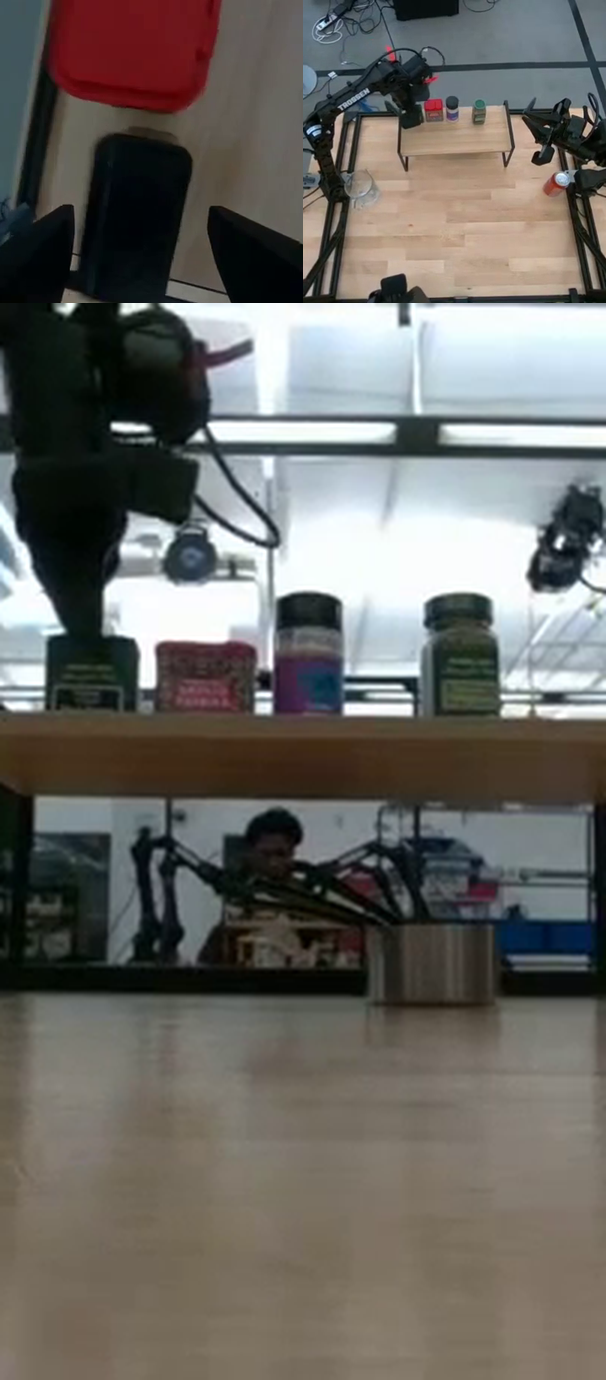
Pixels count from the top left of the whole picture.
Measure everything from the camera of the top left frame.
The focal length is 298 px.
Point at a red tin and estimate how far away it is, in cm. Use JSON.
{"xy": [132, 46], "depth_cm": 8.3}
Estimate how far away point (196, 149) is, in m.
0.312
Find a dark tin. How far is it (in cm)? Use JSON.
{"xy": [137, 184], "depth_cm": 9.8}
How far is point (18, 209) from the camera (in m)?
0.349
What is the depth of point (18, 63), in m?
1.145
